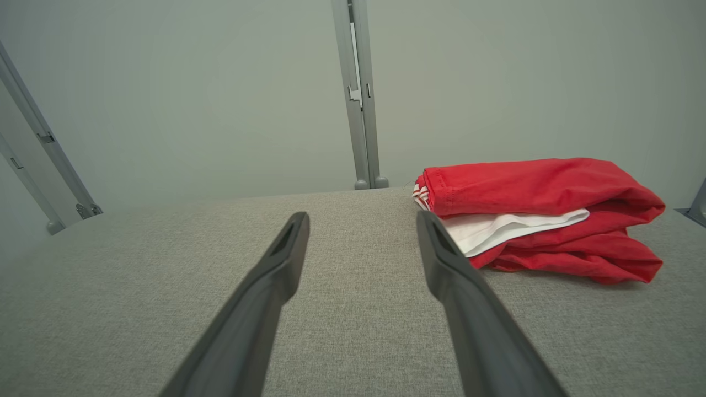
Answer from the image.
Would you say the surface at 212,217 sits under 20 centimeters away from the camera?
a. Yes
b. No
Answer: b
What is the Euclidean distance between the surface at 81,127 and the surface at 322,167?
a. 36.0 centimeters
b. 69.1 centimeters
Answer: b
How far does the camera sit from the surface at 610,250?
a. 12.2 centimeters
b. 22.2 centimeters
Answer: b
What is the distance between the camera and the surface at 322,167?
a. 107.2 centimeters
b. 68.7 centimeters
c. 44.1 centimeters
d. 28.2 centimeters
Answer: b
